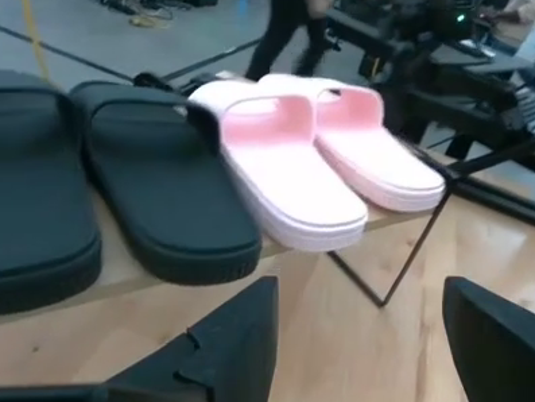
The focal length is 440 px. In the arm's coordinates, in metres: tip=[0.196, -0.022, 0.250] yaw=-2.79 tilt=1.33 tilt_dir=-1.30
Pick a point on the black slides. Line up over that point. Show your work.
Black slides: pixel (81, 180)
Where the gripper would land: below the picture
Offset right in the picture ≈ -0.134 m
Offset up in the picture ≈ 0.147 m
Picture right, in the arm's axes = (cos(yaw), sin(yaw)) = (cos(-2.79), sin(-2.79)) = (-0.939, -0.344)
Picture up, in the arm's axes = (-sin(yaw), cos(yaw)) = (0.344, -0.939)
Move = offset right × picture right + offset up × picture up = -0.134 × (-0.939, -0.344) + 0.147 × (0.344, -0.939) = (0.176, -0.092) m
New position = tip + move = (0.196, -0.022) + (0.176, -0.092) = (0.372, -0.114) m
Length of the move = √(0.176² + (-0.092)²) = 0.199 m
Lined up before the move (within 0.02 m)? 0.199 ≥ 0.02, so no
